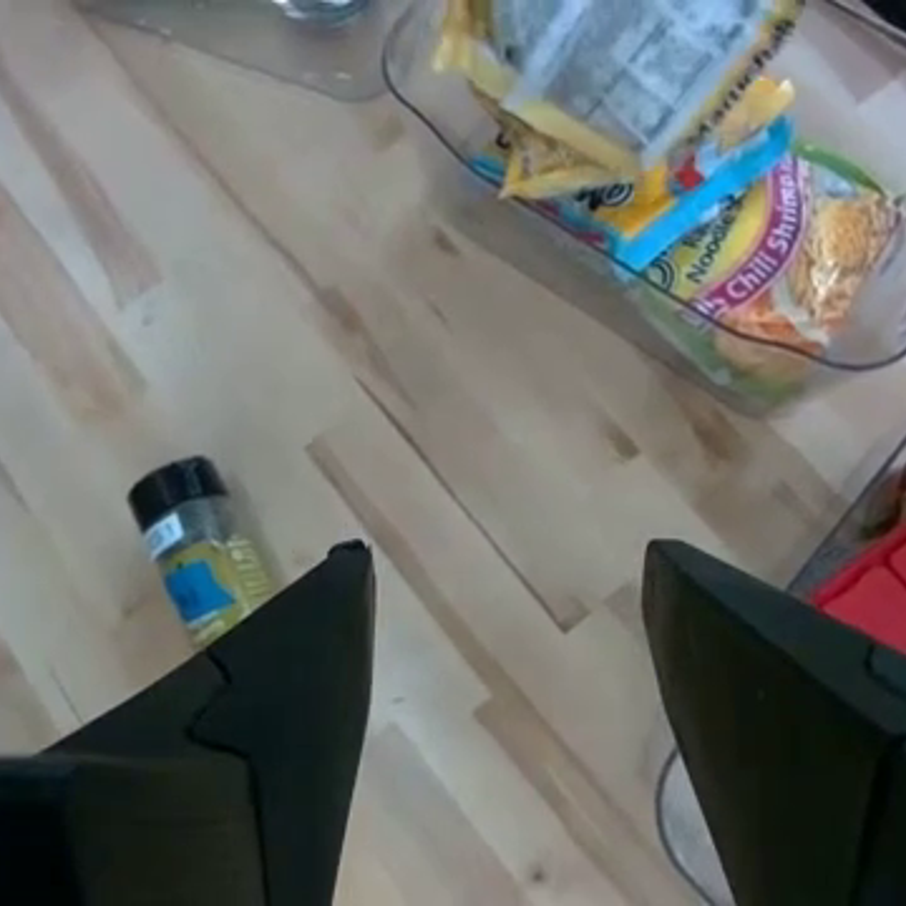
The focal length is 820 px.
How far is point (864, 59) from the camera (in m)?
0.452
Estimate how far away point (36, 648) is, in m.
0.407
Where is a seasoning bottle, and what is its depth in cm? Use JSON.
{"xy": [205, 554], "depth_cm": 36.7}
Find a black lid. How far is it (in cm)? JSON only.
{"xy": [187, 479], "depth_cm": 38.0}
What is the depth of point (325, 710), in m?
0.078
